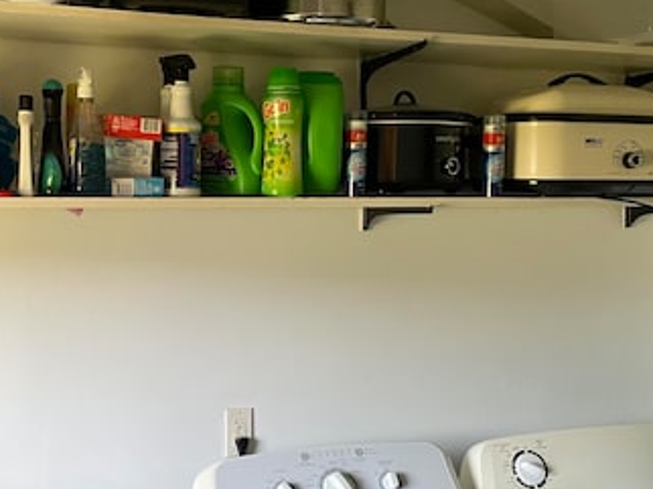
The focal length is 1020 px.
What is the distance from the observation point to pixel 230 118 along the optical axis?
6.36 feet

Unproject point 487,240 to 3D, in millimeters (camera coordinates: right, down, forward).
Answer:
(372, -10, 2396)

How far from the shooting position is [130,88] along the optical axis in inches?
79.8

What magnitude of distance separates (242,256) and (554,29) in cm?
90

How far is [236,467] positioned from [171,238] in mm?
477

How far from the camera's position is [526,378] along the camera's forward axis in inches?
96.0

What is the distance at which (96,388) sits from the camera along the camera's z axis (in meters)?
2.03

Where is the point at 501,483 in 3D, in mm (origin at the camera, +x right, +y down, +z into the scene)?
(369, 505, 2194)

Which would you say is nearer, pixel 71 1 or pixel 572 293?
pixel 71 1

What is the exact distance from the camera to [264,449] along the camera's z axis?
85.7 inches

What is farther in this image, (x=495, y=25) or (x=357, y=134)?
(x=495, y=25)

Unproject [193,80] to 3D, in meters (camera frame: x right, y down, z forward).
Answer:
(-0.27, -0.34, 2.09)

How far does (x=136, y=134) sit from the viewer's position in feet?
5.89

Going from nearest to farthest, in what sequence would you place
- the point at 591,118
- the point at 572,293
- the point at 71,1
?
the point at 71,1, the point at 591,118, the point at 572,293

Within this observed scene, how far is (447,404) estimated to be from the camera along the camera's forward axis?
2.36 meters

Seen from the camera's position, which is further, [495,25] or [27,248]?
[495,25]

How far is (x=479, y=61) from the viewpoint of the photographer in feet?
7.48

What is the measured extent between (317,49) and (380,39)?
0.18 metres

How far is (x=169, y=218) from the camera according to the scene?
2080mm

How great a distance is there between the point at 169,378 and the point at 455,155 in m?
0.73

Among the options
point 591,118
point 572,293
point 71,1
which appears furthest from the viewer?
point 572,293

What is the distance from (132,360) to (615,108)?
1114mm

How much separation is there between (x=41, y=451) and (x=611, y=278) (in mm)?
1403
